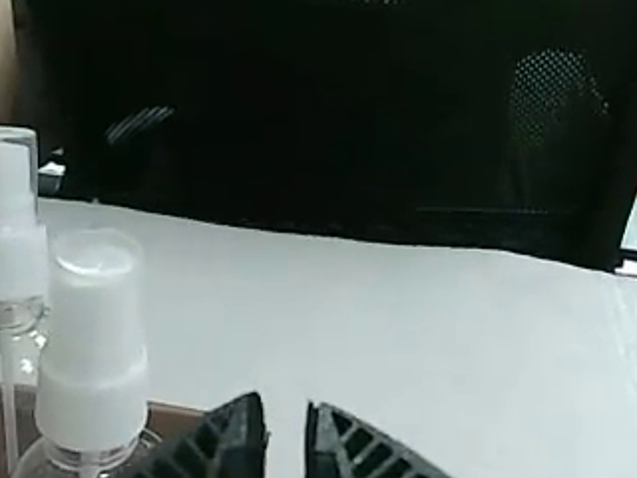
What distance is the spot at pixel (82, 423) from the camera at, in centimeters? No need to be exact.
Looks like 19 centimeters.
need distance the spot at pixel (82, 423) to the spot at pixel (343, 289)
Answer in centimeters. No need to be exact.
Close to 24 centimeters.
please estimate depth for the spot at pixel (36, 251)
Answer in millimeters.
232 millimeters.
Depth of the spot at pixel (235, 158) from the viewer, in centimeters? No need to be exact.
That's 66 centimeters.
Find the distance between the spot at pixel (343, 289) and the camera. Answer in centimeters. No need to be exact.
Depth: 42 centimeters.
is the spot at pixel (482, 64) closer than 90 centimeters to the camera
Yes
